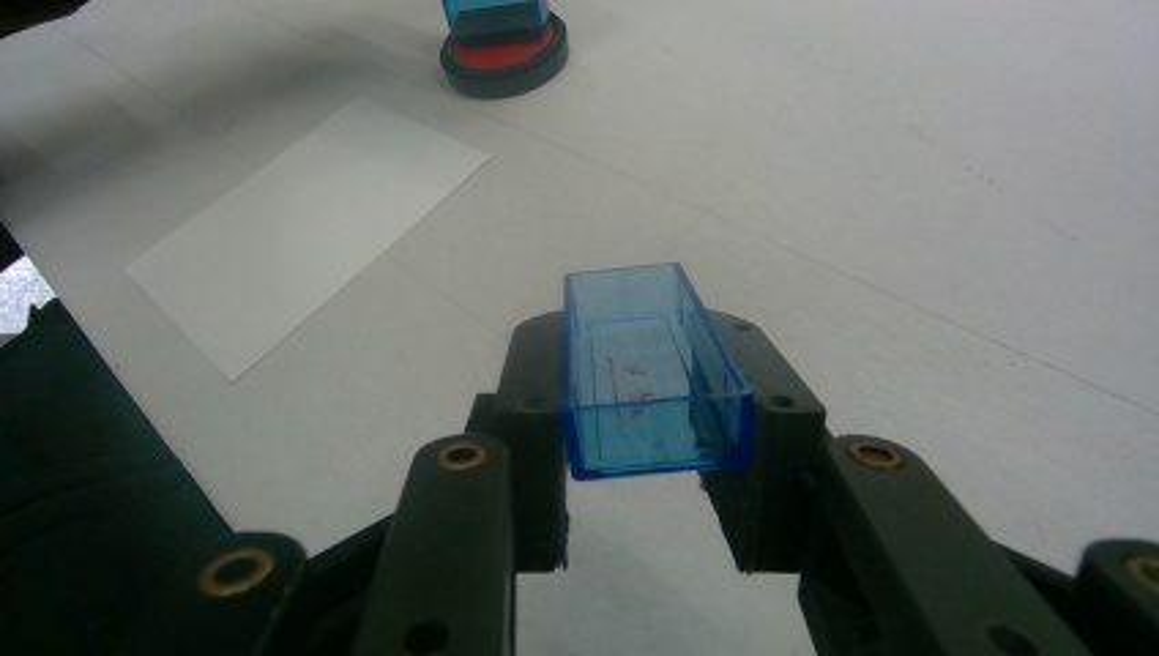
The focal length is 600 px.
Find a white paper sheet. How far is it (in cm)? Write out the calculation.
Location: (247, 269)
Endpoints: (181, 323), (415, 121)
Size in pixels = sqrt((415 - 181)^2 + (323 - 121)^2) = 309 px
Real size: about 14.4 cm
Depth = focal length * real size / size in pixels = 600 * 14.4 / 309 = 28.0 cm
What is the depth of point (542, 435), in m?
0.08
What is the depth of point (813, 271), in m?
0.21
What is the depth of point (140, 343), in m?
0.25
